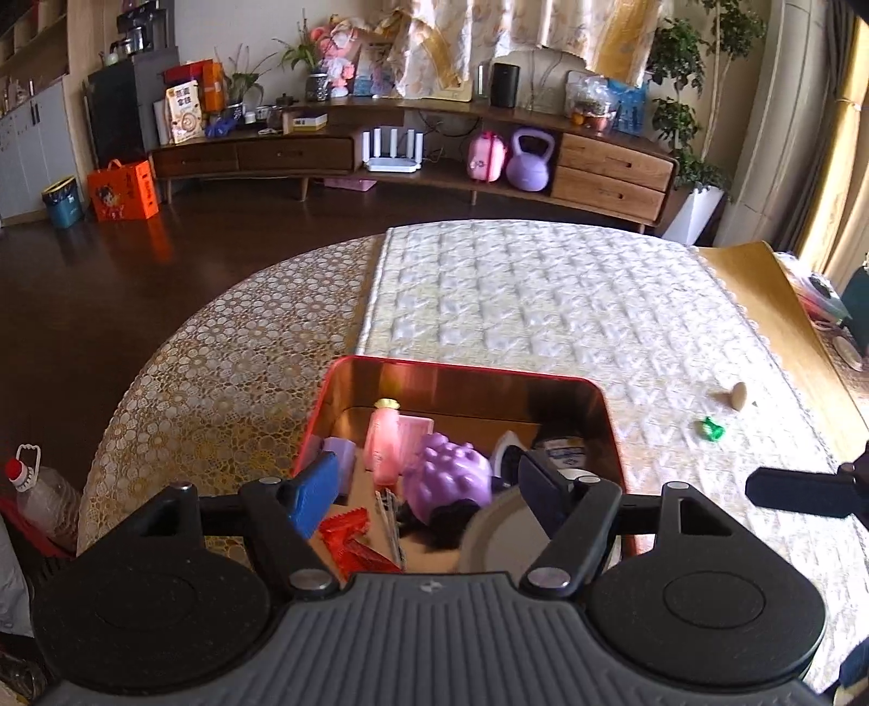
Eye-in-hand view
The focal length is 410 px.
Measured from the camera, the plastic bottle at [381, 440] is 25.8 centimeters away.
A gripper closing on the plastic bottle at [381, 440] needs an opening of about 2.2 centimeters.
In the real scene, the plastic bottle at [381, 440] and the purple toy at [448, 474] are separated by 6.1 centimeters, point to point.
